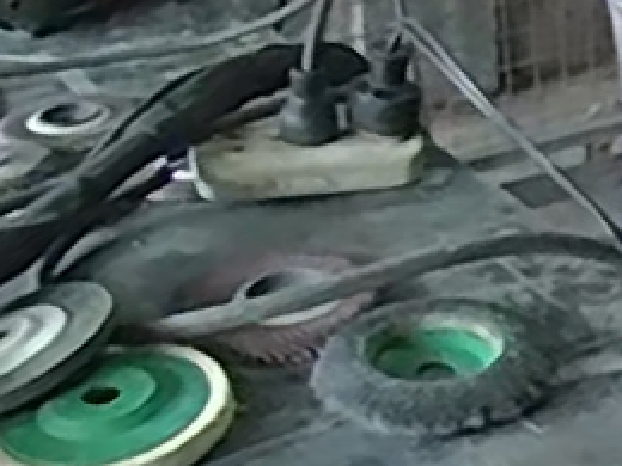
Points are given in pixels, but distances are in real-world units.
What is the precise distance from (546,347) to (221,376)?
0.420 feet

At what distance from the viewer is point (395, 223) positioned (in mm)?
688

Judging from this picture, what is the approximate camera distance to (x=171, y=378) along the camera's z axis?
1.784 feet

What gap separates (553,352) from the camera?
54.2 centimetres

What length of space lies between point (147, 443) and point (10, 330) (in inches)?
3.79

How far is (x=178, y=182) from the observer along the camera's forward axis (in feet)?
2.417

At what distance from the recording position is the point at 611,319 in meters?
0.581

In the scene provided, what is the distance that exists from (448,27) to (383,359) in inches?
96.64

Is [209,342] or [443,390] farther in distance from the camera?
[209,342]

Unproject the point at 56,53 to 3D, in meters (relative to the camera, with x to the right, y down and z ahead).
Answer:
(-0.184, -0.130, 1.011)

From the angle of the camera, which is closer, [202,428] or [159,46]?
[202,428]

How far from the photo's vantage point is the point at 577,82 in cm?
273.5

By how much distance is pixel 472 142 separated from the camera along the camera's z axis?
2335mm

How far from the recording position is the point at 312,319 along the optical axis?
58.5 cm

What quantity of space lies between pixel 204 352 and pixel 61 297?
7.3 cm

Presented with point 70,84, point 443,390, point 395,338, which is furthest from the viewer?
point 70,84

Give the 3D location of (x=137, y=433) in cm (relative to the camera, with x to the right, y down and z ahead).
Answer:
(-6.4, 7.5, 51.4)

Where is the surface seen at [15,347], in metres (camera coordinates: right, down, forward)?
(-0.119, 0.046, 0.559)

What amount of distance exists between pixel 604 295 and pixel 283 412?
155mm

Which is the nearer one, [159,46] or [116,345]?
[116,345]

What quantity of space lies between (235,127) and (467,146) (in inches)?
64.11

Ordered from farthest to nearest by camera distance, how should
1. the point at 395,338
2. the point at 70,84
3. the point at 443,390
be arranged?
the point at 70,84 → the point at 395,338 → the point at 443,390

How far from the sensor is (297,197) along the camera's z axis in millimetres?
712
